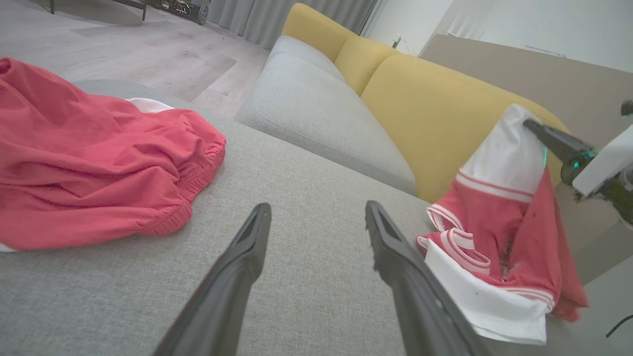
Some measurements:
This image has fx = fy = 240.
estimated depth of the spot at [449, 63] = 137.1 cm
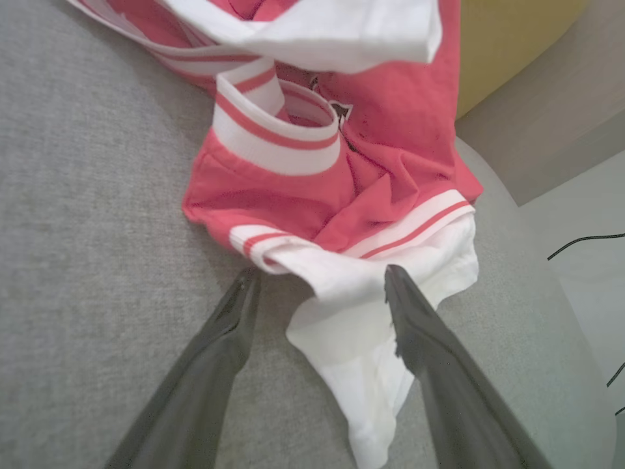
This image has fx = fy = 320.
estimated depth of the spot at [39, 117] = 10.6 cm
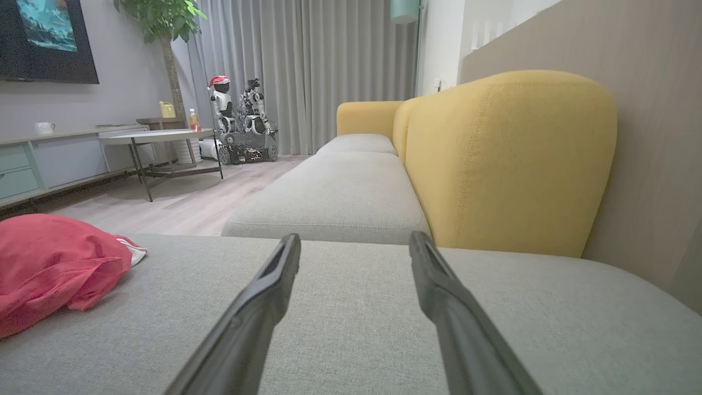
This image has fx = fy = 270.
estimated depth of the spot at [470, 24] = 152.4 cm
